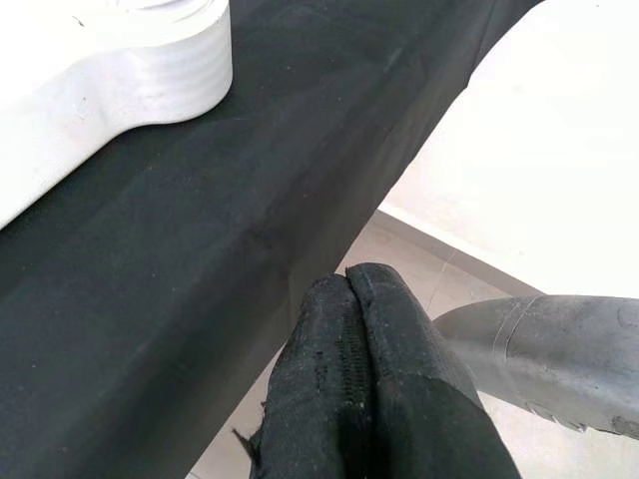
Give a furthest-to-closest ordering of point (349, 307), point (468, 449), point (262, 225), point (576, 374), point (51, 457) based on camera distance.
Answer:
point (576, 374)
point (262, 225)
point (51, 457)
point (349, 307)
point (468, 449)

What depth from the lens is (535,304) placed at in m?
0.363

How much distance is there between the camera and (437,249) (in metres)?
0.953

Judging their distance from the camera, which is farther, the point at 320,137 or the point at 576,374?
the point at 576,374

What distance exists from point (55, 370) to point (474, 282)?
0.965 m

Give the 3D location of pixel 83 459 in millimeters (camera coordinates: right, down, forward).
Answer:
(-65, 60, 108)

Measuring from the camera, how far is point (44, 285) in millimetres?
129

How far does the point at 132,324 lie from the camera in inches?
5.02

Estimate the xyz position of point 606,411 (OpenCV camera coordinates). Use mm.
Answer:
(190, 116, 268)

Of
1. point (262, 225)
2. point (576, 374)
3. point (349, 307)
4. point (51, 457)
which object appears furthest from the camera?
point (576, 374)

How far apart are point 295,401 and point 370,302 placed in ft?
0.079

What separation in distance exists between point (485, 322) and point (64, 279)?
14.19 inches

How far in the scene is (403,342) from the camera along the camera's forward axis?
2.55 inches

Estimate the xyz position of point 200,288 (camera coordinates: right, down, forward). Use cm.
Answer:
(-4.2, 1.7, 13.9)

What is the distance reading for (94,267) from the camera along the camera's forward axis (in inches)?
5.25

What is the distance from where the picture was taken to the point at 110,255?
0.136 meters

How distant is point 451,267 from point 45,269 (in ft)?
3.097

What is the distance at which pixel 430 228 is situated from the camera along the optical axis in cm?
92.6

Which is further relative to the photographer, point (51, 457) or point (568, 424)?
point (568, 424)

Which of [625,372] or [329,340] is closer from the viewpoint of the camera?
[329,340]

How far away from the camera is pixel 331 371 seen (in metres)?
0.061
